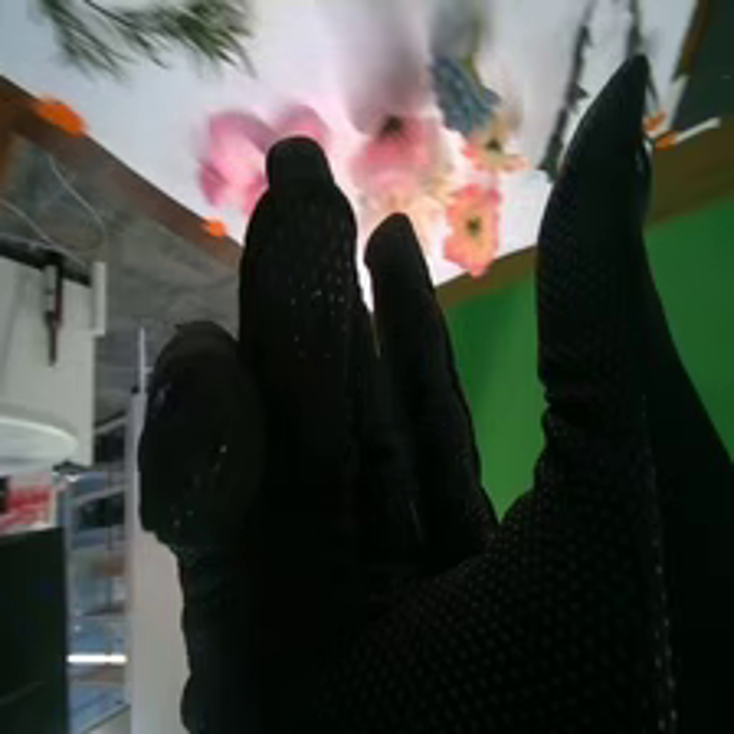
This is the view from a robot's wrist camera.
deeper object, the feathery green sprig near (155, 31) vs the spot at pixel (106, 702):
The spot at pixel (106, 702).
the spot at pixel (57, 221) range from camera:
164.1 cm.
est. distance the feathery green sprig near (155, 31) to the spot at pixel (257, 63):
4.4 cm.
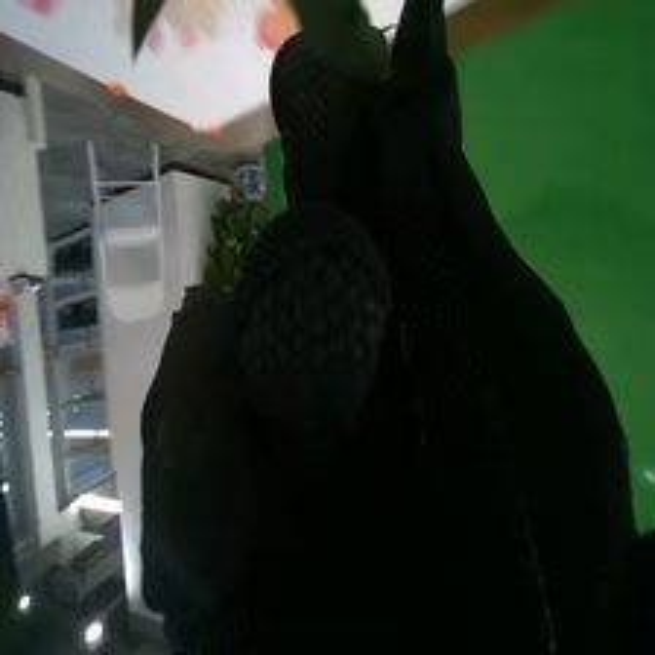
deeper object, the spot at pixel (127, 83) vs the spot at pixel (121, 364):
The spot at pixel (121, 364).
the spot at pixel (141, 378) range from camera:
289.2 cm.
est. distance the spot at pixel (106, 326) to the spot at pixel (121, 364):
24.7 cm.
